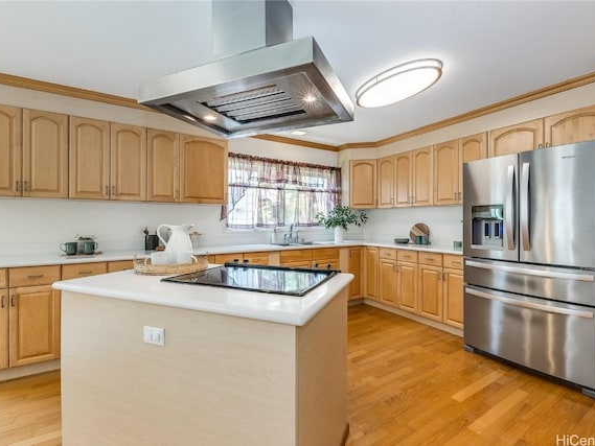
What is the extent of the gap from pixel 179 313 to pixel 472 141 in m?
3.50

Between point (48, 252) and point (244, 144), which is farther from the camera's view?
point (244, 144)

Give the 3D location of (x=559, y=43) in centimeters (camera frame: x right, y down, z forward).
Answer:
(183, -125, 204)

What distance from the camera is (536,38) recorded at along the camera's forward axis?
78.3 inches

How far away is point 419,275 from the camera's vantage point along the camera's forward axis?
360 cm

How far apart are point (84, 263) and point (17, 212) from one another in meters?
0.88

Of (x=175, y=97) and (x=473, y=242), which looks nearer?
(x=175, y=97)

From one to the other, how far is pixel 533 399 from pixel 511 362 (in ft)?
1.67

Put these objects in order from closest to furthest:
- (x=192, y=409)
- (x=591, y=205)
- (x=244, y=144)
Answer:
(x=192, y=409), (x=591, y=205), (x=244, y=144)

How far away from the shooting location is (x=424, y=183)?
3.93 meters

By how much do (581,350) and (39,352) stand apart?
4252 mm

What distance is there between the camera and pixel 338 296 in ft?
5.43

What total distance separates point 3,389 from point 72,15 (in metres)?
2.75

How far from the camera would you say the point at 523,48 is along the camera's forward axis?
2.11m

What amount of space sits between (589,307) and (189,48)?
3.47 m

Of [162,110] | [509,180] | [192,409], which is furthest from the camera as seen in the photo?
[509,180]

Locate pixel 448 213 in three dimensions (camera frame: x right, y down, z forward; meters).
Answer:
(2.00, -0.12, 3.92)

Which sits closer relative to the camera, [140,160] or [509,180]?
[509,180]

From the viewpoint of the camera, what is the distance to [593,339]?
2099 millimetres

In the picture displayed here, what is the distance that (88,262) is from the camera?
2.70 metres

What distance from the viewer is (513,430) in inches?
70.7

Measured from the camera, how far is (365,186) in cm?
473

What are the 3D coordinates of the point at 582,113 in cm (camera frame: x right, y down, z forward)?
(247, -95, 252)
